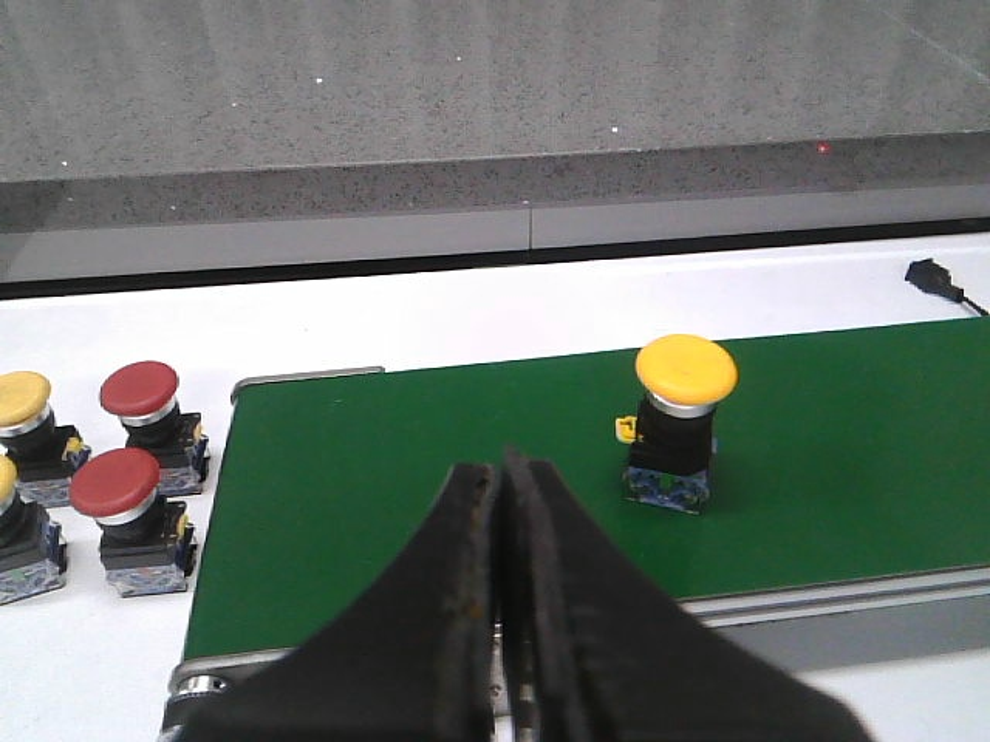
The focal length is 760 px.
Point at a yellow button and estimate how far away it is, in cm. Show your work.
Location: (686, 370)
Endpoints: (636, 370), (737, 370)
Apparent span = 737 − 636 = 101 px
Actual span ≈ 4.0 cm
Depth = focal length × actual span / apparent span = 760 × 4.0 / 101 = 30.1 cm
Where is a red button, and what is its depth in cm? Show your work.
Location: (143, 387)
Endpoints: (101, 389), (175, 389)
Apparent span = 175 − 101 = 74 px
Actual span ≈ 3.6 cm
Depth = focal length × actual span / apparent span = 760 × 3.6 / 74 = 37.0 cm
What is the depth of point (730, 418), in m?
0.37
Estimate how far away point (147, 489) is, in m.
0.34
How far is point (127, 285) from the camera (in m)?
0.58
